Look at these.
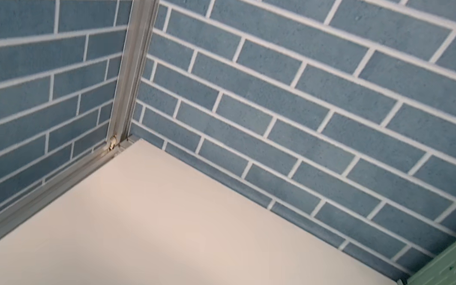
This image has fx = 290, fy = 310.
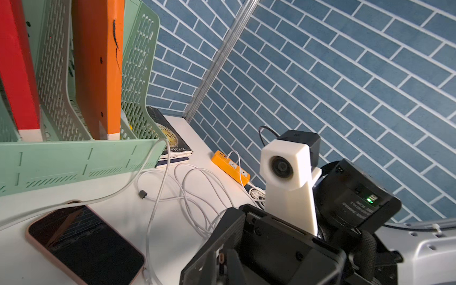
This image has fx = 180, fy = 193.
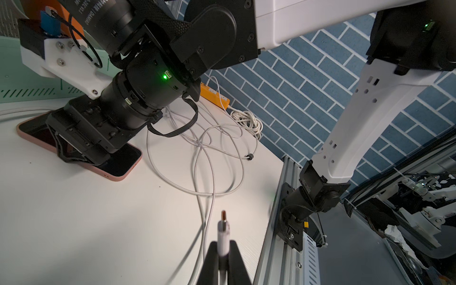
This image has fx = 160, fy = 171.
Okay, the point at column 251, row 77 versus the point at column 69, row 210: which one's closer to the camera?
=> the point at column 69, row 210
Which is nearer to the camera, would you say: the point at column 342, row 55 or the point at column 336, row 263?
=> the point at column 336, row 263
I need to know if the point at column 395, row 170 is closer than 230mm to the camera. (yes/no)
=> no
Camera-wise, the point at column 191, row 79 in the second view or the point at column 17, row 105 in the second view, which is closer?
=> the point at column 17, row 105 in the second view
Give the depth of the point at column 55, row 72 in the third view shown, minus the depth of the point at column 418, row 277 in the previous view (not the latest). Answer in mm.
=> -28mm
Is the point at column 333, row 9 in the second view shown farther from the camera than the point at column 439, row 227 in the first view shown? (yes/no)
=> yes
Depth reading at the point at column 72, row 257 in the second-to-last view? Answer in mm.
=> about 218mm
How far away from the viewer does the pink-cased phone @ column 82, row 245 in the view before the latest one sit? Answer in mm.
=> about 232mm
